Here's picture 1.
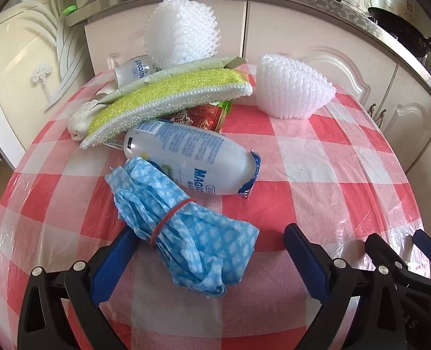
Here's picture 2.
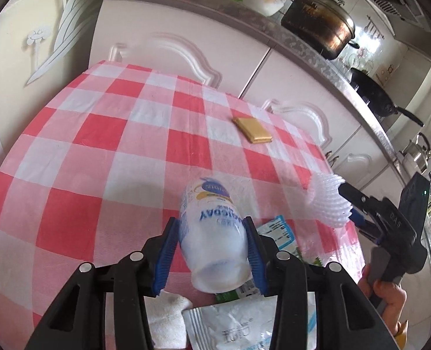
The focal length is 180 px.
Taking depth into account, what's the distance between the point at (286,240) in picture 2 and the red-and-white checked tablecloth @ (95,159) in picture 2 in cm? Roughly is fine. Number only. 21
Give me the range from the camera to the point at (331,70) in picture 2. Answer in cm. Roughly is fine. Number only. 31
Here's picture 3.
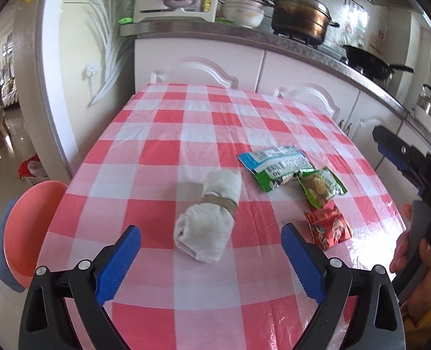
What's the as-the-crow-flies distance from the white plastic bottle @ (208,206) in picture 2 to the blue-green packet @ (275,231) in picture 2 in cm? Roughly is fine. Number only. 11
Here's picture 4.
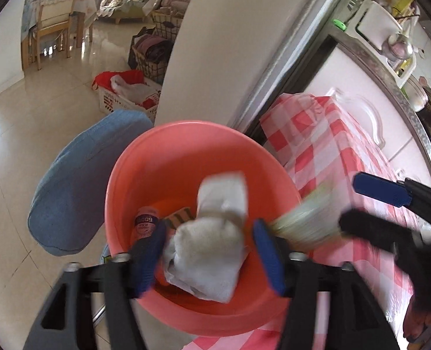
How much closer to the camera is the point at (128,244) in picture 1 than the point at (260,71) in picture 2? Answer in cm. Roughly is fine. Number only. 26
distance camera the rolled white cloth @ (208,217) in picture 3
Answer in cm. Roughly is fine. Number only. 14
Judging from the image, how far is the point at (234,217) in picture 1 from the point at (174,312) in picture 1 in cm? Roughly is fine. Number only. 8
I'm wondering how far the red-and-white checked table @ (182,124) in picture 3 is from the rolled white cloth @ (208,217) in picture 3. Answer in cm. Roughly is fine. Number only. 21
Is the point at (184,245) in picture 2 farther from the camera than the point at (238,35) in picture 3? no
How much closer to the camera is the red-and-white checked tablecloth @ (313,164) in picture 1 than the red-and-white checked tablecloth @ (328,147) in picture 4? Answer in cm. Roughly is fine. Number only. 10
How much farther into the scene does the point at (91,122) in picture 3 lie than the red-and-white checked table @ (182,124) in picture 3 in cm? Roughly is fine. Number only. 13
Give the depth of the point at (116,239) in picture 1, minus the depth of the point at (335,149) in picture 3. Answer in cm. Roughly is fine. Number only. -26
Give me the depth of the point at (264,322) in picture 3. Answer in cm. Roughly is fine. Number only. 11
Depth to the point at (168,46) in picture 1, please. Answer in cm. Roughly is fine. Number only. 14
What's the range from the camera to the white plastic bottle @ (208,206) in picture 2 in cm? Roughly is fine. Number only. 10
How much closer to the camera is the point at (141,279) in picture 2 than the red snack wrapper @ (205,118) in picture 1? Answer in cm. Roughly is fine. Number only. 9
